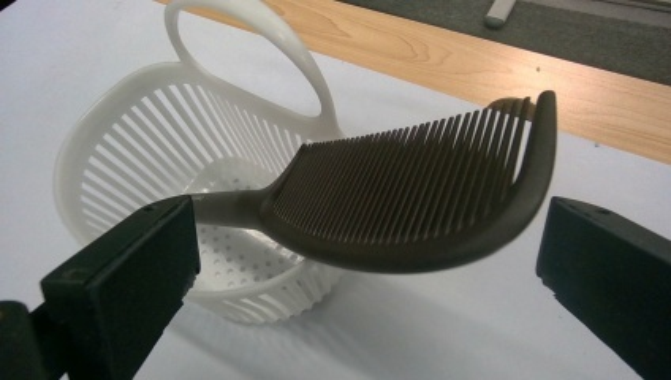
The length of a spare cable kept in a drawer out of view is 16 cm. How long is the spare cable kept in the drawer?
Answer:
The spare cable is 16 cm long.
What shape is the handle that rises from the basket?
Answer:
It is a rounded, arched loop.
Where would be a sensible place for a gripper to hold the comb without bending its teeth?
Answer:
By its handle
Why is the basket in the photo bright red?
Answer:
It isn't red; it's white.
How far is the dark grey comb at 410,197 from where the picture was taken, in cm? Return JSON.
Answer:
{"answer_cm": 9.6}
